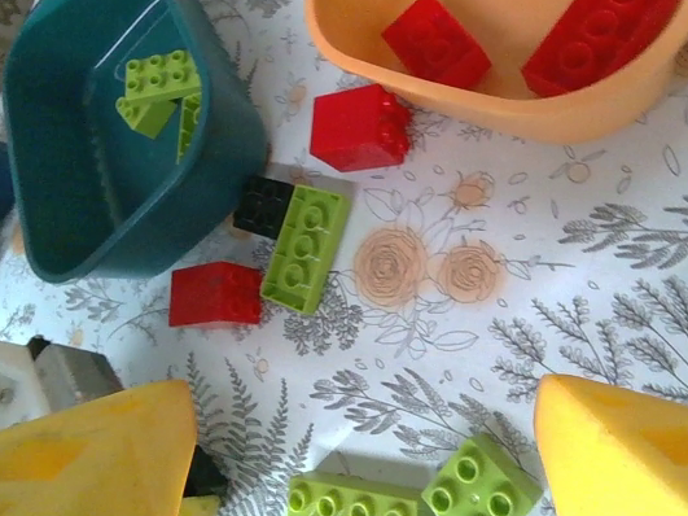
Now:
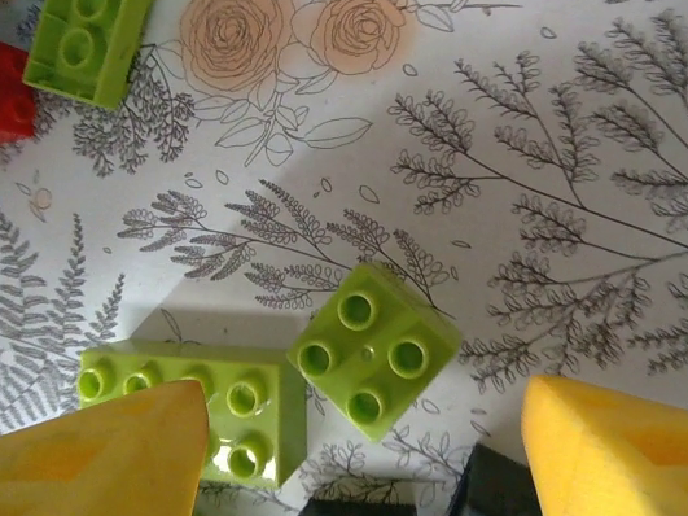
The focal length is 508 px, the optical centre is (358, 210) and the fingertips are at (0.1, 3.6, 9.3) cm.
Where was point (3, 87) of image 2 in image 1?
[248, 297]
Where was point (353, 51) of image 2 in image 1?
[465, 287]
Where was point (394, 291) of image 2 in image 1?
[492, 457]
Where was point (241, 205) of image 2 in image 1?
[392, 384]
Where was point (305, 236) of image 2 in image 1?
[434, 409]
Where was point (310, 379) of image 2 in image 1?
[437, 513]
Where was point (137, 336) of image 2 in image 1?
[320, 468]
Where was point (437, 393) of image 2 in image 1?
out of view
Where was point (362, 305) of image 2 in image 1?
[470, 466]
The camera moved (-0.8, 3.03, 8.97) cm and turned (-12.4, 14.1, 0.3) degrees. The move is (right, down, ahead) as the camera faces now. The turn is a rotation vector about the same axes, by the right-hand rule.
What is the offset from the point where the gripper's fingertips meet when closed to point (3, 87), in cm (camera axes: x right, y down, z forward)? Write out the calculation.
Same point in image 1: (248, 297)
Lens distortion: small
With the camera's turn undone = (248, 297) rotated by (12.4, -14.1, -0.3) degrees = (109, 189)
Shift in x = 109 - 3 = 106 px
Pixels from centre = 109 - 358 = -249 px
Depth = (focal length × move right - pixels from centre × move ahead) / shift = (508 × (-0.8) - (-249) × 8.97) / 106 = (-406.4 - (-2233.53)) / 106 = 1827.13 / 106 = 17.2 cm
Right of the camera ≈ -12.2 cm
Down from the camera ≈ -4.2 cm
From the fingertips = (right, down, depth) - fingertips = (-12.2, -4.2, 17.2) - (0.1, 3.6, 9.3) = (-12.3, -7.8, 7.9) cm
Between the fingers? no
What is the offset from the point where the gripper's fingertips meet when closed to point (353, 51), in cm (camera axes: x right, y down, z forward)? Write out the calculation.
Same point in image 1: (465, 287)
Lens distortion: small
With the camera's turn undone = (465, 287) rotated by (12.4, -14.1, -0.3) degrees = (338, 175)
Shift in y = 175 - 51 = 124 px
Pixels from centre = 175 - 210 = -35 px
Depth = (focal length × move down - pixels from centre × move ahead) / shift = (508 × 3.03 - (-35) × 8.97) / 124 = (1539.24 - (-313.95)) / 124 = 1853.19 / 124 = 14.9 cm
Right of the camera = (x - centre x) × depth / focal length = (353 - 358) × 14.9 / 508 = -0.1 cm
Down from the camera = (y - centre y) × depth / focal length = (51 - 210) × 14.9 / 508 = -4.7 cm
From the fingertips = (right, down, depth) - fingertips = (-0.1, -4.7, 14.9) - (0.1, 3.6, 9.3) = (-0.2, -8.3, 5.6) cm
Between the fingers? no
